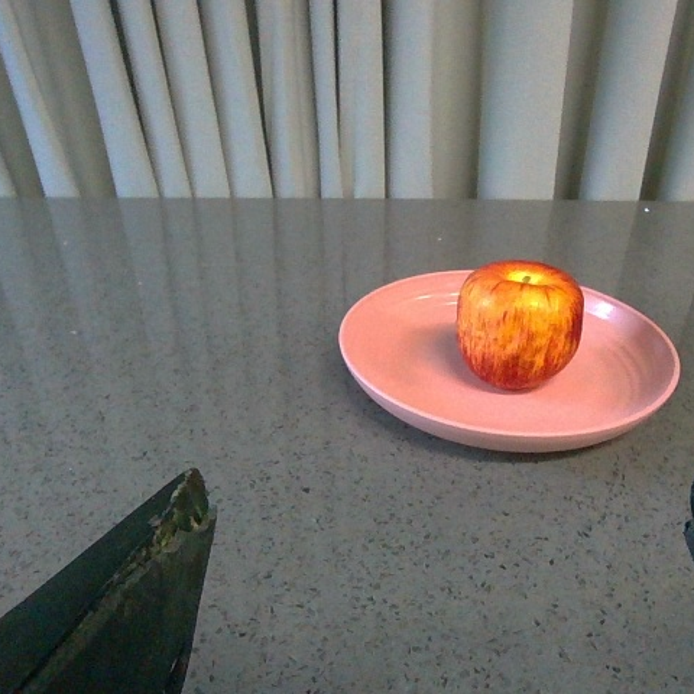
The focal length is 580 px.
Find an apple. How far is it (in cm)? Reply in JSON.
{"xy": [521, 307], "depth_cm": 29.1}
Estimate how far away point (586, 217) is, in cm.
65.5
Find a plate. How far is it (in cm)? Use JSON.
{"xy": [398, 346], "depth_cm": 36.9}
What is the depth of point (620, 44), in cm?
62.0
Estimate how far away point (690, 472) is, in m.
0.279
